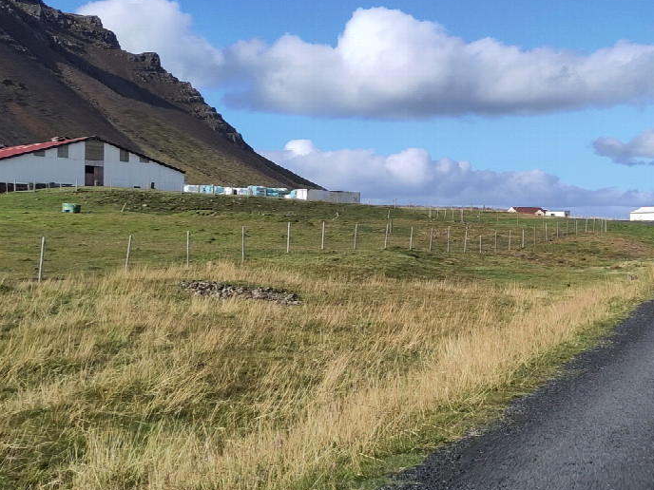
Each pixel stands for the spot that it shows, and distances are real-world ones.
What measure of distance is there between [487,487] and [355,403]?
11.3ft

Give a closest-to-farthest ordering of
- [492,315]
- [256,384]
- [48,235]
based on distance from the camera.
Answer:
1. [256,384]
2. [492,315]
3. [48,235]

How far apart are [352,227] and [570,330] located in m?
49.2

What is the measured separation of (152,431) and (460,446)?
15.5 feet

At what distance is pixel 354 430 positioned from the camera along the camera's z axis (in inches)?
315

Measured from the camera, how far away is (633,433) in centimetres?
787

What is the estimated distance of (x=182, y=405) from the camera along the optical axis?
12.4 metres

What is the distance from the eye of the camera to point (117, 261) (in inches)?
1230

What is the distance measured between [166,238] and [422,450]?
37.3 m

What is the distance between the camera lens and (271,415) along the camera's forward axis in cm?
1117

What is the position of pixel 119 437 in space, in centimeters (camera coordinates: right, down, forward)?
(-254, 241, 1019)

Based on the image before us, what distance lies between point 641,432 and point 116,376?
29.3 ft

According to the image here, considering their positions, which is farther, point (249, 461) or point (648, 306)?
point (648, 306)

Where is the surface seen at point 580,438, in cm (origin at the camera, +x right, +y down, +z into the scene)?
(270, 207, 778)

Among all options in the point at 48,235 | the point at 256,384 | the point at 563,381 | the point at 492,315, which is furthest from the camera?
the point at 48,235

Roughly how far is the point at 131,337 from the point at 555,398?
33.5 ft

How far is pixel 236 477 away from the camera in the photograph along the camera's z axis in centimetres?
690

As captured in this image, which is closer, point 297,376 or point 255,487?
point 255,487

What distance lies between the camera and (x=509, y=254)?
164 ft

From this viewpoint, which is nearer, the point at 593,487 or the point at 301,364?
the point at 593,487

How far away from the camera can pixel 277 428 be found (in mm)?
10112

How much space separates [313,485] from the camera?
6.62 m

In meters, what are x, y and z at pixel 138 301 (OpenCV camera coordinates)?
(-4.79, 1.45, 20.86)
